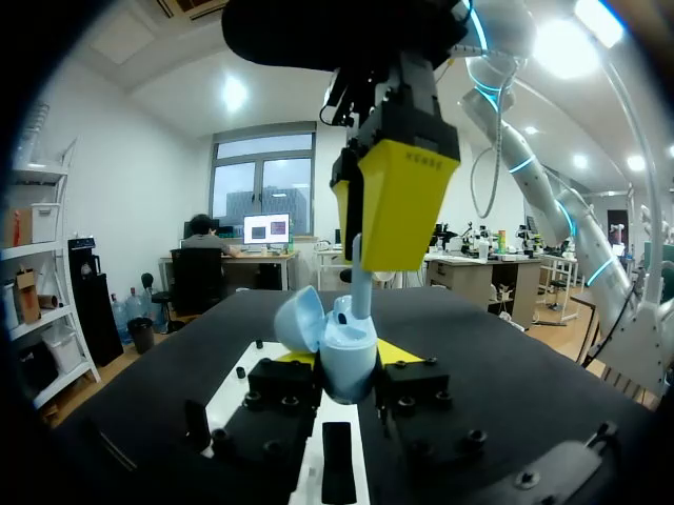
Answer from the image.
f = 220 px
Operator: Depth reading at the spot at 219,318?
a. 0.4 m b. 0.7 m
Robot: a
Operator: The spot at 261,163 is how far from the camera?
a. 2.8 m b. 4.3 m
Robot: a
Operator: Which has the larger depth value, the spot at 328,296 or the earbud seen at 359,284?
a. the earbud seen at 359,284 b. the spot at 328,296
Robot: b
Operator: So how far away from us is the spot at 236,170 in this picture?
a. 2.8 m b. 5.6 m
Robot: a
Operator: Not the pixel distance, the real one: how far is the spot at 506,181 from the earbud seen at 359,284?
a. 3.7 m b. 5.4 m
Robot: a
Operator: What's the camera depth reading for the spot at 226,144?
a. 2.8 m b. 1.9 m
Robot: a
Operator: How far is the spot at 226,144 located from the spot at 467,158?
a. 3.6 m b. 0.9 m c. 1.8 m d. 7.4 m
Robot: a
